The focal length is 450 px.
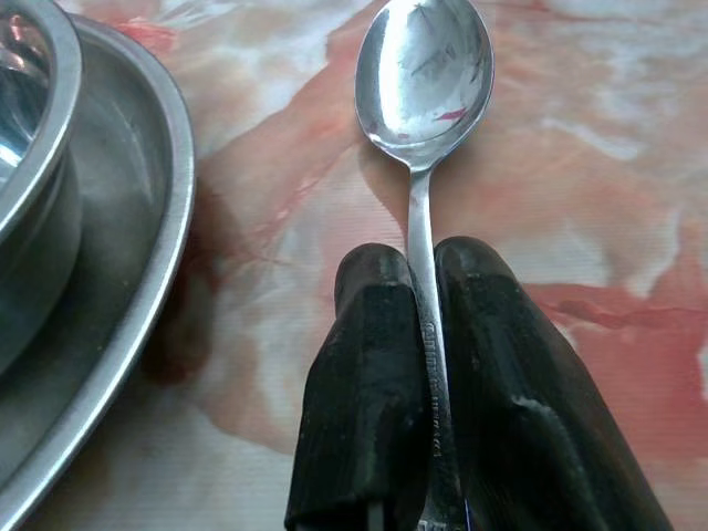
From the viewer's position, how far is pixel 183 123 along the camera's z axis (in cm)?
10.2

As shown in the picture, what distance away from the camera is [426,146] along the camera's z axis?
4.58 inches

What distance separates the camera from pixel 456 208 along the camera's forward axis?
0.395ft

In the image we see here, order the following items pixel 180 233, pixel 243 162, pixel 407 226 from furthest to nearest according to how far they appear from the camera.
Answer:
pixel 243 162 → pixel 407 226 → pixel 180 233

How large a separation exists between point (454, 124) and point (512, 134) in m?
0.027

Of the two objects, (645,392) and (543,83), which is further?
(543,83)

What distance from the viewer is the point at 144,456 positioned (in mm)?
92

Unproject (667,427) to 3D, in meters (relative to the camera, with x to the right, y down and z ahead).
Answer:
(0.061, 0.032, 0.085)

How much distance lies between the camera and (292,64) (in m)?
0.158

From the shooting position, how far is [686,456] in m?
0.082

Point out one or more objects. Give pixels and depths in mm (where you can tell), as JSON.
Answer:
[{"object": "plate", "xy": [123, 277]}, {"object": "spoon", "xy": [424, 82], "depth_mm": 120}]

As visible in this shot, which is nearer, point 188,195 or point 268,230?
point 188,195

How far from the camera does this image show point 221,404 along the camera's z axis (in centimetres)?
9.6

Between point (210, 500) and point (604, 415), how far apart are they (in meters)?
0.072

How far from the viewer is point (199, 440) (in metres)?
0.093

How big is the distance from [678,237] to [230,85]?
0.467 feet

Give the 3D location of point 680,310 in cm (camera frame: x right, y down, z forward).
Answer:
(7.3, 1.1, 9.8)
